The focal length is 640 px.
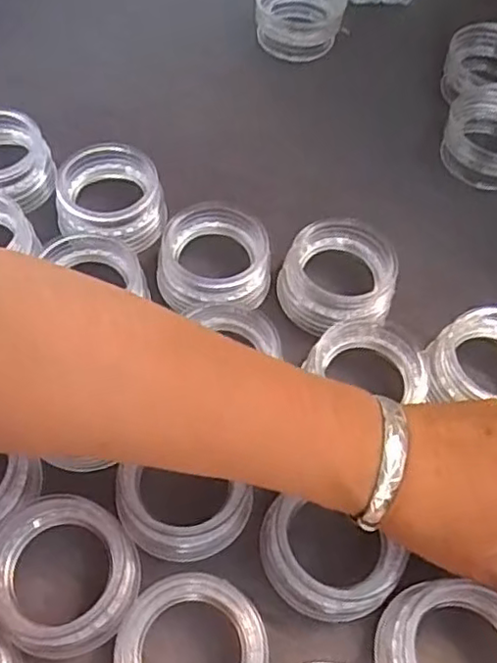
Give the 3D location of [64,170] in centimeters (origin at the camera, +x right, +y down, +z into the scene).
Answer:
(-11.3, -9.8, 38.9)

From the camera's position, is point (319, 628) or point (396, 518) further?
point (319, 628)

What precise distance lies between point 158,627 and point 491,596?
5.87 inches

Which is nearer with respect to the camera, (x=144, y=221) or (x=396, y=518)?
(x=396, y=518)

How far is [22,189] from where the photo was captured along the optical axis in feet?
1.29

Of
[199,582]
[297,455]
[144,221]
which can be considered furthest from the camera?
[144,221]

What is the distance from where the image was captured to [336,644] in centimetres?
29.1

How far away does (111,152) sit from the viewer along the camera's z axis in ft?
1.29

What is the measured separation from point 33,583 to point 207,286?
17.7 centimetres

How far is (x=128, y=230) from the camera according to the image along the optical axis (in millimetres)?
381

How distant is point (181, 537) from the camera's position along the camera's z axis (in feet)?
0.97

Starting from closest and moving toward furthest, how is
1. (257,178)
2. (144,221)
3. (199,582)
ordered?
(199,582), (144,221), (257,178)

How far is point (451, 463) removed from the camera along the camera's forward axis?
0.834 ft

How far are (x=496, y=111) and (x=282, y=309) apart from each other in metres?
0.23

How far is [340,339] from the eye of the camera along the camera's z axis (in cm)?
35.1

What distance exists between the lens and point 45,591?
292 millimetres

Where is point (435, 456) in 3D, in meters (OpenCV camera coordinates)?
(0.074, 0.050, 0.254)

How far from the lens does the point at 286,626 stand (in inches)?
11.47

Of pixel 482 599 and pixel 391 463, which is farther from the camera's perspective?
pixel 482 599

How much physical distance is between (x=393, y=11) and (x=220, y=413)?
0.47 m

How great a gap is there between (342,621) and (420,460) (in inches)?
3.86

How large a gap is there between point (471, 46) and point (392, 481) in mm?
389

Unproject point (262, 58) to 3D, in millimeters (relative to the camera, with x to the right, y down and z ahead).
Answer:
(11, -226, 536)
